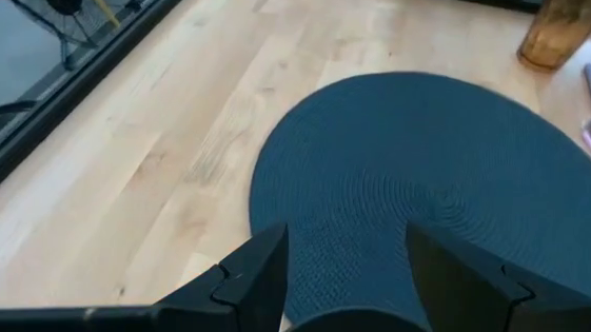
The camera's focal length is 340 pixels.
Q1. Next, the distance between pixel 513,193 and pixel 353,89.
(1) 22cm (2) 49cm (3) 33cm (4) 14cm
A1. 1

Q2. How much is the distance from pixel 131,251 to pixel 183,82?
(1) 5cm (2) 2cm (3) 22cm (4) 10cm
A2. 3

Q3. From this vantage point, how far off is pixel 267,22?
(1) 52cm (2) 26cm
A3. 1

Q4. Does pixel 513,193 lie farther from the camera than pixel 183,82?
(1) No (2) Yes
A4. 1

Q5. Depth ordering question: pixel 131,251 in front of pixel 353,89 relative to the camera?
(1) Yes (2) No
A5. 1

Q6. Is pixel 506,96 nearer the camera than pixel 185,148 is?
(1) No (2) Yes
A6. 1

